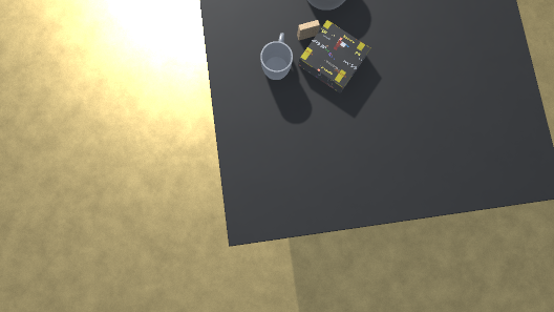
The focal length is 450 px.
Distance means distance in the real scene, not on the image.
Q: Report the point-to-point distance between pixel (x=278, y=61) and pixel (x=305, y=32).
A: 9 cm.
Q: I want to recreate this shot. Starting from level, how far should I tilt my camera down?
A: 82 deg.
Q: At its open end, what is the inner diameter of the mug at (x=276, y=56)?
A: 6 cm.
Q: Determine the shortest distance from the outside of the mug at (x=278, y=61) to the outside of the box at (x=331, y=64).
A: 2 cm.
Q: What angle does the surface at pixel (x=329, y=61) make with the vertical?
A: 90 deg.
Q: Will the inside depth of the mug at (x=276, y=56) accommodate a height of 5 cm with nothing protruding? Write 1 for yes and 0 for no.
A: 1
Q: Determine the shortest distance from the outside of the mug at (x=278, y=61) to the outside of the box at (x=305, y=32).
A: 4 cm.
